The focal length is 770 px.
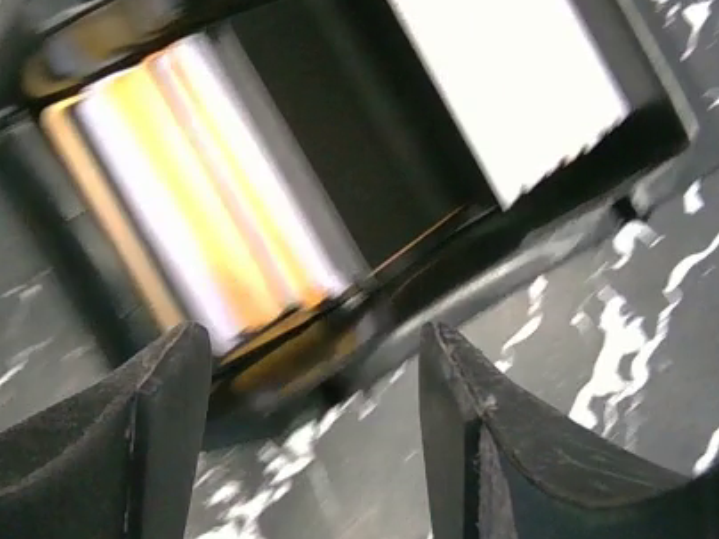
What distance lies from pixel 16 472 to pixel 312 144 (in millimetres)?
183

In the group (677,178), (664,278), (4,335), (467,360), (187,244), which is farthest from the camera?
(664,278)

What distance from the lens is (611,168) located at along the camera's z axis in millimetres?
215

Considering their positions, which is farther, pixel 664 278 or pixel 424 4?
pixel 664 278

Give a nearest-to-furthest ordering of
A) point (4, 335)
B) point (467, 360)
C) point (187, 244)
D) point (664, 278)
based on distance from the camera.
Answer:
point (467, 360) → point (187, 244) → point (4, 335) → point (664, 278)

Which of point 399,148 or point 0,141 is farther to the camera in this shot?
point 399,148

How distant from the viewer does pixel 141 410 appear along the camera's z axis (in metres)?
0.102

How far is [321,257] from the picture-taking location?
23.4cm

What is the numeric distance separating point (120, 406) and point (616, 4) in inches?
6.62

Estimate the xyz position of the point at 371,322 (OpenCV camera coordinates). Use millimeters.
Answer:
(3, 14, 211)

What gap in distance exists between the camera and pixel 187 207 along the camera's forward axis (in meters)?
0.227

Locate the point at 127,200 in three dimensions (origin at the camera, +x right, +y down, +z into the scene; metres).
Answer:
(-0.068, -0.020, 0.223)

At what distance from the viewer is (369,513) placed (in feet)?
0.899

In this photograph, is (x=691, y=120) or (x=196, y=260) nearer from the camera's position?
(x=691, y=120)

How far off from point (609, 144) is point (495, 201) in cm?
3.6

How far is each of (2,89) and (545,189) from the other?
0.489 ft

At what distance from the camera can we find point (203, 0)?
213mm

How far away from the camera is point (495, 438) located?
88mm

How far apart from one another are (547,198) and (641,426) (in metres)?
0.117

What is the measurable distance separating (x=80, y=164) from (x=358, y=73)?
94 mm

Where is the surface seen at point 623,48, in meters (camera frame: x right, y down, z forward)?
(0.072, -0.060, 0.208)

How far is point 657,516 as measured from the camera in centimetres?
4.4

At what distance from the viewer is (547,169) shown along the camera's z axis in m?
0.219
